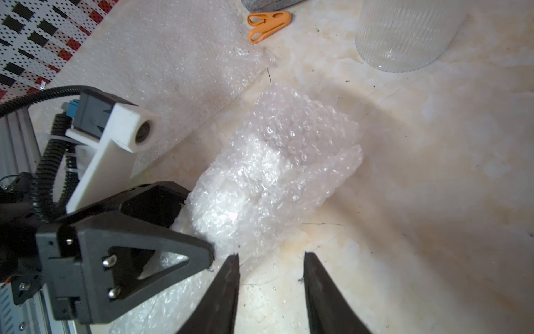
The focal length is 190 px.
tool-frame move to the orange clip (mm) = right by 4, then up by 133, then forward by 224
end effector lateral offset to the bubble wrap at [292, 154] (mm) = right by 15
the bubble wrap at [292, 154] distance to camera (mm) = 125
Own-frame vertical fingertip shift toward the bubble wrap at [292, 154] = up
